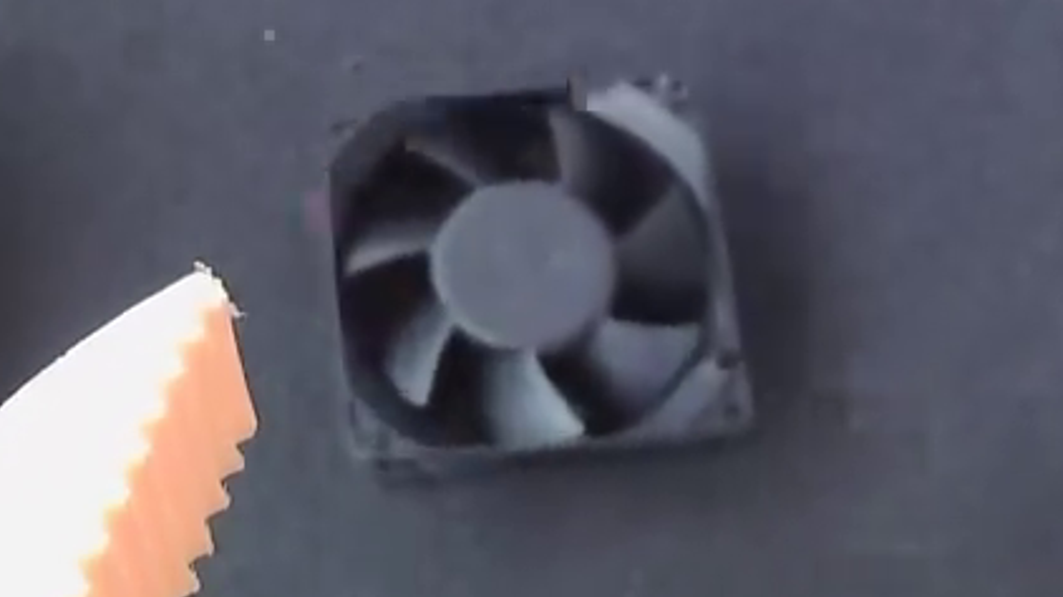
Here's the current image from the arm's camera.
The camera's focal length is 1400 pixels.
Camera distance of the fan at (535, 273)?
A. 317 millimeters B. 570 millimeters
A. 317 millimeters

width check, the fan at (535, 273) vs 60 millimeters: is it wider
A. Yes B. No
A. Yes

